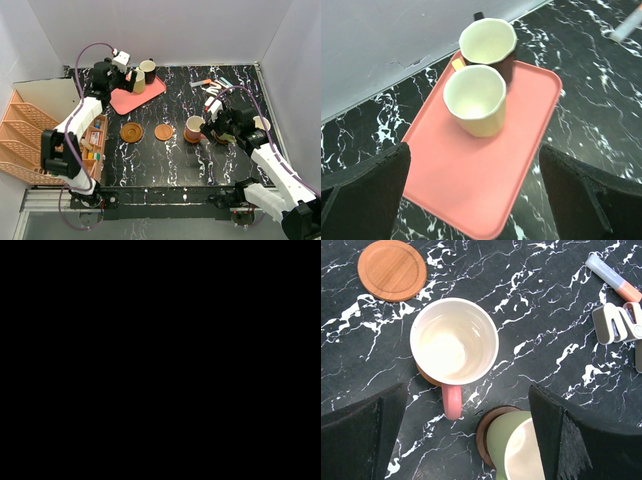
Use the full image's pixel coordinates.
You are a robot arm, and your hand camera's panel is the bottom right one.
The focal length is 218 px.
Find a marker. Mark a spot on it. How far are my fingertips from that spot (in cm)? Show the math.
Where the fingertips would meet: pixel (466, 388), depth ≈ 14.9 cm
Marker: pixel (614, 277), depth ≈ 37.3 cm
Ahead = object depth - fingertip depth = 37.3 - 14.9 = 22.4 cm
Right of the fingertips ≈ 24.3 cm
Down from the fingertips ≈ -16.4 cm
Straight-line distance = √(ahead² + right² + down²) = √(22.4² + 24.3² + (-16.4)²) = 36.9 cm
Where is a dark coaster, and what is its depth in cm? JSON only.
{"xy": [481, 433], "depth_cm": 29.8}
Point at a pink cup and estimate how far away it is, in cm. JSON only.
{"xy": [453, 342], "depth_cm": 29.8}
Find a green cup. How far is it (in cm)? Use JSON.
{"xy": [516, 445], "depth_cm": 31.1}
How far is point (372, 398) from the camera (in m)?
0.111
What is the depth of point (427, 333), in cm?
23.7
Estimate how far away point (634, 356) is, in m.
0.382
